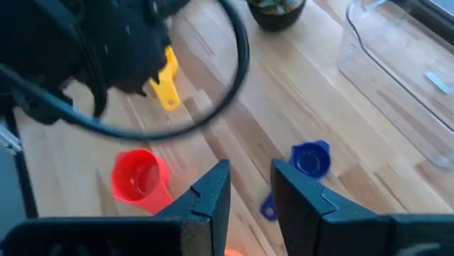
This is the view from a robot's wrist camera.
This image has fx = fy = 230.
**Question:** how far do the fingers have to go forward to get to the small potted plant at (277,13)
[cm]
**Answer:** 31.2 cm.

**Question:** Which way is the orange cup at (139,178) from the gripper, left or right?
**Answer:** Left.

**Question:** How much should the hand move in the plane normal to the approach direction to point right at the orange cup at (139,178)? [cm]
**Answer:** 16.4 cm left and 15.4 cm down.

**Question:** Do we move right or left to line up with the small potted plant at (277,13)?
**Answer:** Right.

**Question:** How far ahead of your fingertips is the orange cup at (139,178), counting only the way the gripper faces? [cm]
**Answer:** 23.1 cm.

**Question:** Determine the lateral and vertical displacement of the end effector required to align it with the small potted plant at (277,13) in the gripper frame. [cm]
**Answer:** 6.1 cm right and 9.9 cm up.

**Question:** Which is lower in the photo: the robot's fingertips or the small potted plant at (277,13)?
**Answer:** The robot's fingertips.

